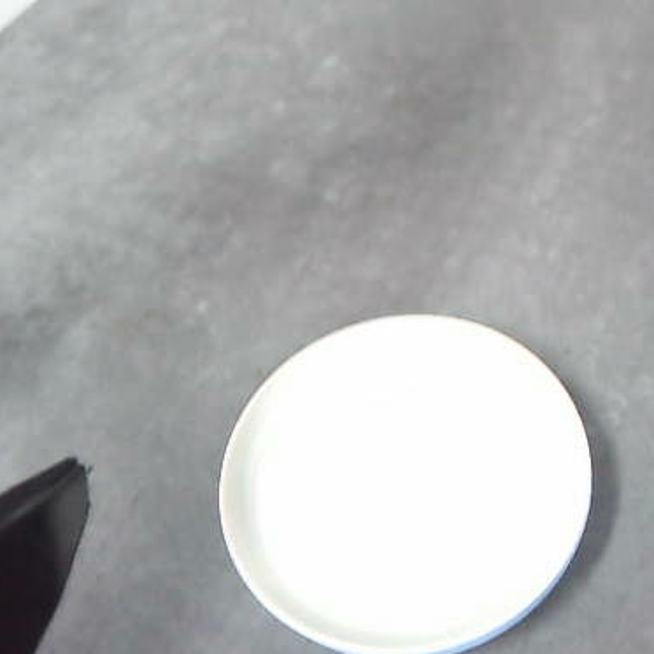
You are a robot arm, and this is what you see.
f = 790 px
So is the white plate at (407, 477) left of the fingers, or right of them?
Right
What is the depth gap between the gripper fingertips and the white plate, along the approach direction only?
11.1 inches
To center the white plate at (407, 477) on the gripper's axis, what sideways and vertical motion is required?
Right 0.7 inches and down 7.6 inches
